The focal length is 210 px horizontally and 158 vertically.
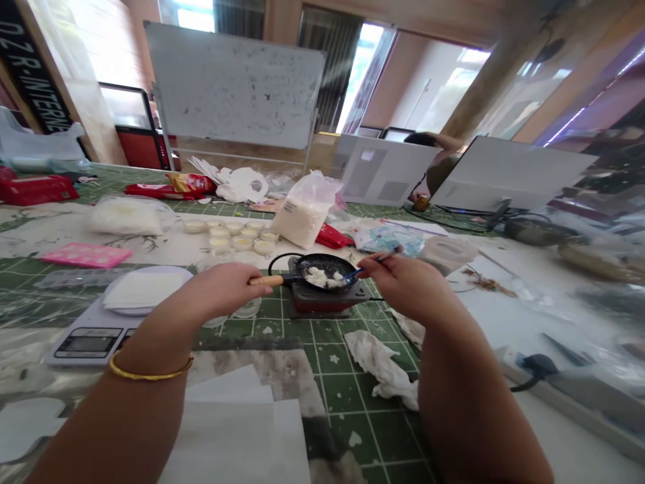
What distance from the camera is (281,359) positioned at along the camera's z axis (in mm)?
290

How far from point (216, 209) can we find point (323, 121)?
226.5cm

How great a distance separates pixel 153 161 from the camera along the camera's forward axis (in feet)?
7.50

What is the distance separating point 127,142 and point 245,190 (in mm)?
2772

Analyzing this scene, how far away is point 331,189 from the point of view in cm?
51.7

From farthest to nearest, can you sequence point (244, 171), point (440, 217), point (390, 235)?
point (440, 217)
point (244, 171)
point (390, 235)

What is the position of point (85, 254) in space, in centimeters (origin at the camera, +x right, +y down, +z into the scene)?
(-47.9, 3.3, 35.6)

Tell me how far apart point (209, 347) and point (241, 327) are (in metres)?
0.06

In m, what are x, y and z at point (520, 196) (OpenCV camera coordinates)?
(0.863, -0.265, 1.086)

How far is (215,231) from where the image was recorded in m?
0.50

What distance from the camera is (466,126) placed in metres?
2.17

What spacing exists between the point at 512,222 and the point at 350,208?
0.67m

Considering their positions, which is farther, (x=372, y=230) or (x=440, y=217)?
(x=440, y=217)

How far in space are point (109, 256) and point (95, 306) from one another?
17.8cm

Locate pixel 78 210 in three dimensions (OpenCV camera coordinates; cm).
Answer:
(-68.7, -12.0, 49.7)

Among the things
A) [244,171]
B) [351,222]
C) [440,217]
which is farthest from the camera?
[440,217]

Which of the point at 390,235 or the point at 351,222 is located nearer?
the point at 390,235

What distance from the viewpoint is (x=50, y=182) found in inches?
19.71

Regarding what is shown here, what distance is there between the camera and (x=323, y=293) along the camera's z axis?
0.33 m

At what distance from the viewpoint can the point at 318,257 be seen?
1.257 ft

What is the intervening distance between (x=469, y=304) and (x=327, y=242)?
0.36m

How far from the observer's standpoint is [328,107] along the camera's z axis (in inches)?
83.51

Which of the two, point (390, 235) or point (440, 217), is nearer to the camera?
point (390, 235)
